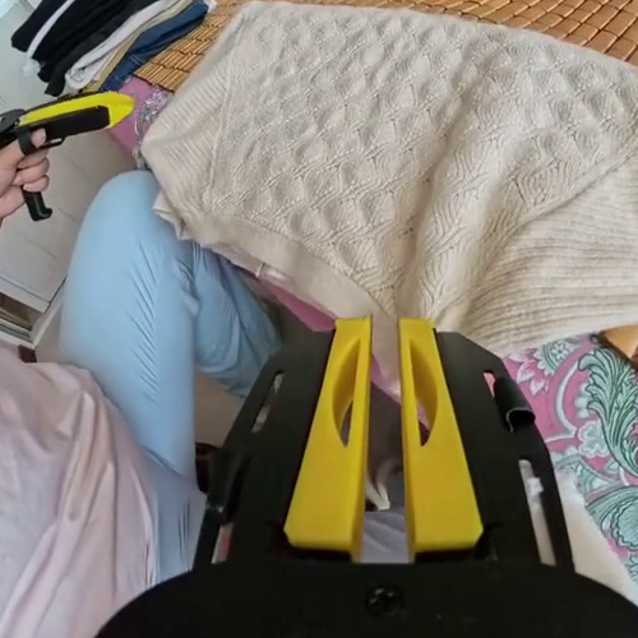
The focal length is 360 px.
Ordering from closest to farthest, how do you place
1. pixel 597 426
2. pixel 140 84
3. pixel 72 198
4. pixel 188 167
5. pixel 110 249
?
pixel 597 426 → pixel 188 167 → pixel 110 249 → pixel 140 84 → pixel 72 198

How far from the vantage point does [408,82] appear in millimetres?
246

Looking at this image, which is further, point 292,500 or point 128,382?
point 128,382

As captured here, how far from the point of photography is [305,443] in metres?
0.076

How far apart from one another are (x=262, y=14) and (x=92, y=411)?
1.558ft

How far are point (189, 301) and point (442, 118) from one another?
0.416 m

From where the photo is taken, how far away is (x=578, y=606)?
0.034m

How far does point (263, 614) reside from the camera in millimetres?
43

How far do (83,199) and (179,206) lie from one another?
1.336 metres

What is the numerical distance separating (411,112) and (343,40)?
129mm

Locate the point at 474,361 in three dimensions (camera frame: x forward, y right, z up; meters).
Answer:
(0.090, 0.041, -0.012)

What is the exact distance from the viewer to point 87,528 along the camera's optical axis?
9.23 inches

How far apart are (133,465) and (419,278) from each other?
325 millimetres

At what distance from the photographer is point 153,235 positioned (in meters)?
0.468

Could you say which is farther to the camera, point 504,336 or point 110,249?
point 110,249

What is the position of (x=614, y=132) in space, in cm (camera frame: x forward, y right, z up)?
(16.5, 18.8, 12.6)

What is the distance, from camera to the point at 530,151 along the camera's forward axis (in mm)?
185

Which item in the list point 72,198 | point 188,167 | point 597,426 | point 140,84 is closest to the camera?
point 597,426

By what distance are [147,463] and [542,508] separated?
1.372 ft

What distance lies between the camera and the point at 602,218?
0.157 meters

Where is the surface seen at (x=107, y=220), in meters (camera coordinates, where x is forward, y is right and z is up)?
(0.459, -0.301, 0.136)

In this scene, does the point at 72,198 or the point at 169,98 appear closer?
the point at 169,98

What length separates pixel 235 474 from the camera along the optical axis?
0.236ft
